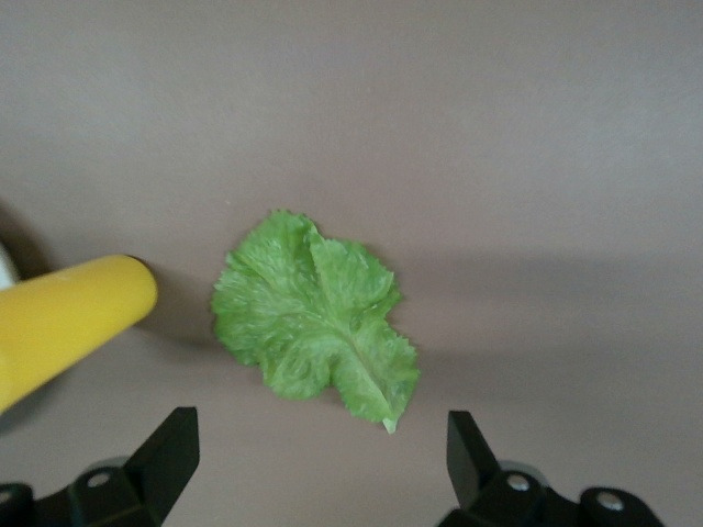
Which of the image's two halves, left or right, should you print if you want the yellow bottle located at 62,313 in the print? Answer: left
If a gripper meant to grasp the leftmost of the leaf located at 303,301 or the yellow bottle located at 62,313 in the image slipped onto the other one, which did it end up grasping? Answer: the leaf
